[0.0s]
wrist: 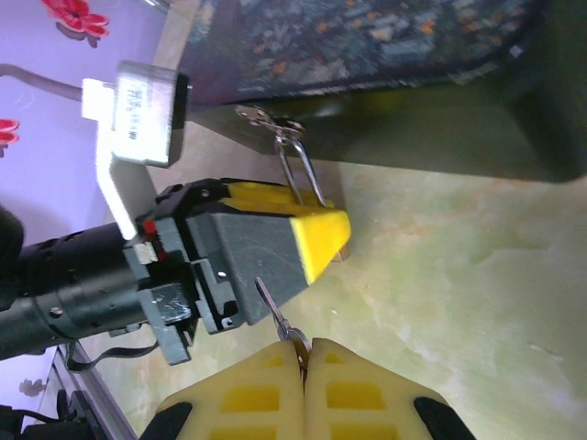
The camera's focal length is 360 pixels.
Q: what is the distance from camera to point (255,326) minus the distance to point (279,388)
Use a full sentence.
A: The difference in camera distance, point (255,326) minus point (279,388), is 184 mm.
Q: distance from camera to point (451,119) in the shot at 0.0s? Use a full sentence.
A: Point (451,119) in the shot at 0.0s is at a depth of 108 mm.
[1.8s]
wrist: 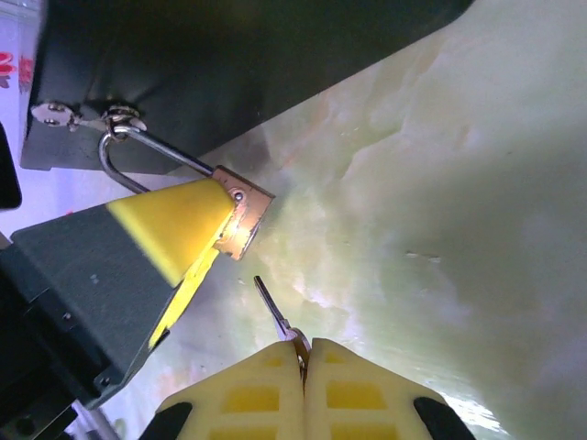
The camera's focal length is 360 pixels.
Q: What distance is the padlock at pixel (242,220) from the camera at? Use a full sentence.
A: The z-distance from the camera to the padlock at pixel (242,220) is 137 mm.
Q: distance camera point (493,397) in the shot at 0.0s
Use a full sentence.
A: Relative to the camera, point (493,397) in the shot at 0.0s sits at a depth of 135 mm.
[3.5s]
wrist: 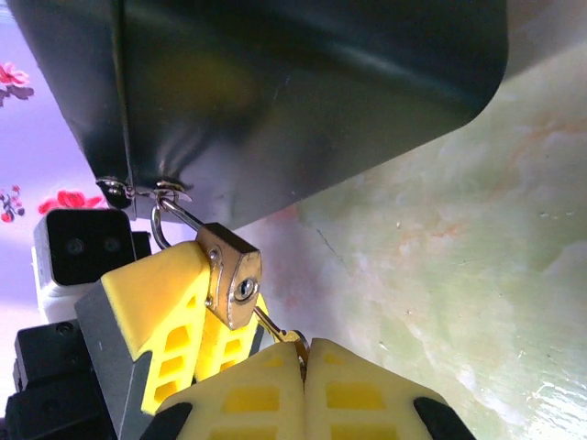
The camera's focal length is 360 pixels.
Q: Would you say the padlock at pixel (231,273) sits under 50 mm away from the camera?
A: nope
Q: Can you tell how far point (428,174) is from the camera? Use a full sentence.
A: From the lens, point (428,174) is about 131 mm away.
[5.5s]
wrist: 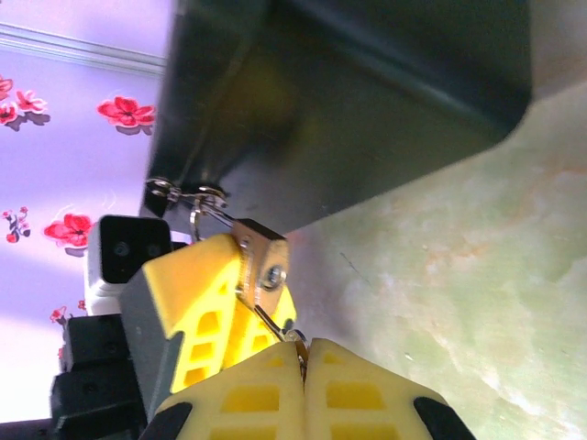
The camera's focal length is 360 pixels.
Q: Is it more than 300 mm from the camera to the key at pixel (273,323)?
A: nope
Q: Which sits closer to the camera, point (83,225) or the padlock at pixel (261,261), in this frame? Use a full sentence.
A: Point (83,225) and the padlock at pixel (261,261) differ in depth, and the closer of them is the padlock at pixel (261,261).
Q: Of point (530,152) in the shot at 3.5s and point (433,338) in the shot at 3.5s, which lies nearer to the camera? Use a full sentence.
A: Weighing point (530,152) in the shot at 3.5s against point (433,338) in the shot at 3.5s for camera distance, the nearer is point (530,152) in the shot at 3.5s.
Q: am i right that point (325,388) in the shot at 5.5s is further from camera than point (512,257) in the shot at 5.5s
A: nope
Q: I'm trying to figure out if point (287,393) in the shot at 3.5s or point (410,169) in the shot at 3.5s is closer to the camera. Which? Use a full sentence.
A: The nearer to the camera, of point (287,393) in the shot at 3.5s and point (410,169) in the shot at 3.5s, is point (287,393) in the shot at 3.5s.
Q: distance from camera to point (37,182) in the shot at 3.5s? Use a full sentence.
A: Point (37,182) in the shot at 3.5s appears at a camera distance of 678 mm.
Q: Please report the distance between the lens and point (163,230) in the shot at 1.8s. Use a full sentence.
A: Along the camera's viewing axis, point (163,230) in the shot at 1.8s is 118 mm out.
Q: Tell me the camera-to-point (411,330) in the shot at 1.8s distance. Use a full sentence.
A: The z-distance from the camera to point (411,330) in the shot at 1.8s is 103 mm.
